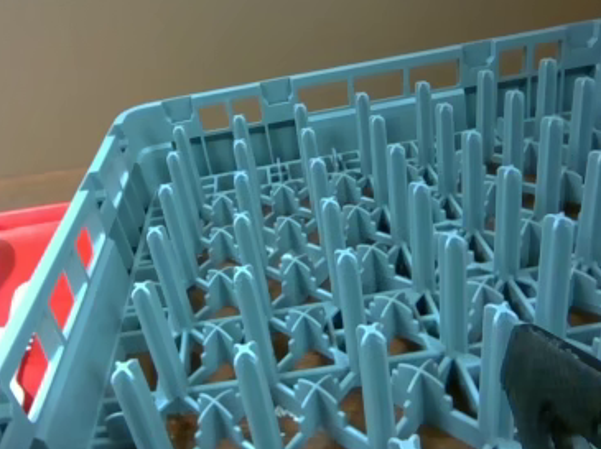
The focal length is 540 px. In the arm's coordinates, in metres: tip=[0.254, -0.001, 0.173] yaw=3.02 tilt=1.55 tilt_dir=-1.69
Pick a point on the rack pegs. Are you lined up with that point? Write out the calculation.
Rack pegs: at (420, 237)
Going straight down, the gripper lands: below the picture
Error right in the picture ≈ 0.080 m
Error up in the picture ≈ 0.196 m
Picture right, in the arm's axes = (cos(yaw), sin(yaw)) = (cos(3.02), sin(3.02)) = (-0.993, 0.121)
Picture up, in the arm's axes = (-sin(yaw), cos(yaw)) = (-0.121, -0.993)
Move = error right × picture right + error up × picture up = 0.080 × (-0.993, 0.121) + 0.196 × (-0.121, -0.993) = (-0.103, -0.185) m
Goal = tip + move = (0.254, -0.001) + (-0.103, -0.185) = (0.151, -0.186) m
Distance to move = √((-0.103)² + (-0.185)²) = 0.212 m
Lined up (within 0.02 m)? 0.212 ≥ 0.02, so no
